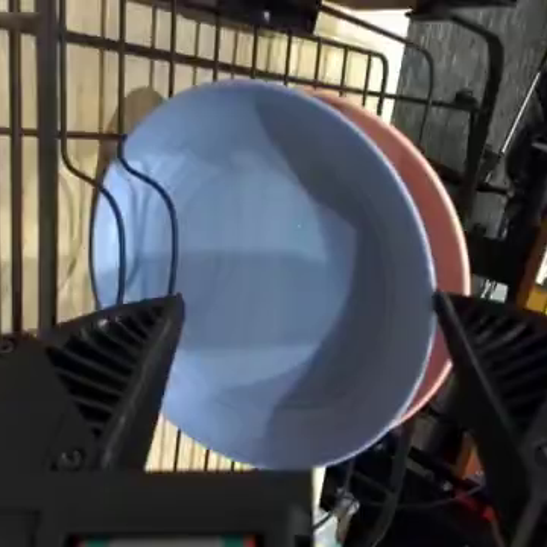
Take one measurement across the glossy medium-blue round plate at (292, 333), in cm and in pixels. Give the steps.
True size ≈ 16.6 cm
Edges: (259, 82), (317, 464)
Size in pixels = √((317 - 259)² + (464 - 82)²) = 386 px
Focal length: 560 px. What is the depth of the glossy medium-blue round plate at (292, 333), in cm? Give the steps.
Distance = focal length · true size / size in pixels = 560 · 16.6 / 386 = 24.1 cm
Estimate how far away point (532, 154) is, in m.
2.65
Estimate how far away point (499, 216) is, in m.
3.27
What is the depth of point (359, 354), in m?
0.25
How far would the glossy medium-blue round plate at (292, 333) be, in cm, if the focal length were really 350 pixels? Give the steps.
Distance = focal length · true size / size in pixels = 350 · 16.6 / 386 = 15.1 cm
